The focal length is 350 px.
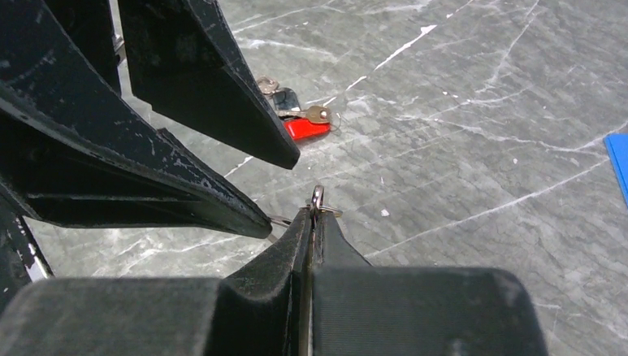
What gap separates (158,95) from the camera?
0.148 metres

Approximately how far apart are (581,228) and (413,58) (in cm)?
22.2

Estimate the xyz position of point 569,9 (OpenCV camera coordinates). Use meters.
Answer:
(0.301, -0.199, 0.395)

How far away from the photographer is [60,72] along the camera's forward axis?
76 millimetres

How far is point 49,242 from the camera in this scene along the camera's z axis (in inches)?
11.32

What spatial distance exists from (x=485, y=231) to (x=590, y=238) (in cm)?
8.5

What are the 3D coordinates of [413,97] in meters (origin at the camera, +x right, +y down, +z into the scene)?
(0.099, -0.079, 0.342)

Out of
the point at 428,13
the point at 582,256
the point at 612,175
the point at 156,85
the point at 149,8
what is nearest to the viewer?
the point at 149,8

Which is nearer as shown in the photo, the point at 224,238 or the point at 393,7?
the point at 224,238

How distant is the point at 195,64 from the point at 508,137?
29.2cm

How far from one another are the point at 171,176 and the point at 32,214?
0.052 meters

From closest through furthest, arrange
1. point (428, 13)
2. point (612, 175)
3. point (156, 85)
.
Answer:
1. point (156, 85)
2. point (612, 175)
3. point (428, 13)

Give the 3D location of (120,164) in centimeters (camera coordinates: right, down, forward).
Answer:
(-4.9, -0.3, 9.2)

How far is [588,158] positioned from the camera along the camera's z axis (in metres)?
0.304

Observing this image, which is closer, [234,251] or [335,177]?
[234,251]

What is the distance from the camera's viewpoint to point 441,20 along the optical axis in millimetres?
391

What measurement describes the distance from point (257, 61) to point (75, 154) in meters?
0.284

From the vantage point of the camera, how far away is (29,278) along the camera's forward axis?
274 millimetres

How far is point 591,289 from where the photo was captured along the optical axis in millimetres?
254

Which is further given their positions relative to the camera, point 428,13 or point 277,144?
point 428,13

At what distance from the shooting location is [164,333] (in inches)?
1.24

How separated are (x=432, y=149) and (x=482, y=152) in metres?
0.046

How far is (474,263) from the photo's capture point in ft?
0.875
